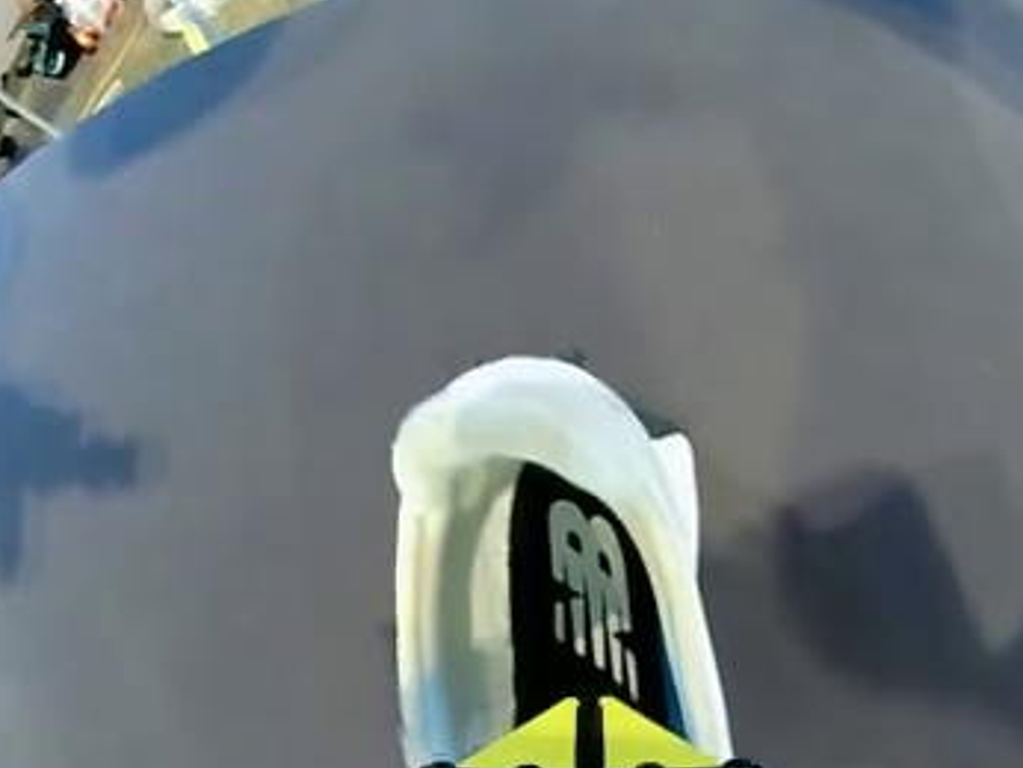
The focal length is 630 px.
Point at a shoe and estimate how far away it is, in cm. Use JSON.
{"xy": [548, 544], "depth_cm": 13.3}
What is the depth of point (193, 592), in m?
0.236
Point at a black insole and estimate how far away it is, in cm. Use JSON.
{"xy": [586, 633], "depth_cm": 13.0}
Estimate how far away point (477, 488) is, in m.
0.138
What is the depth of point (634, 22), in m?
0.249
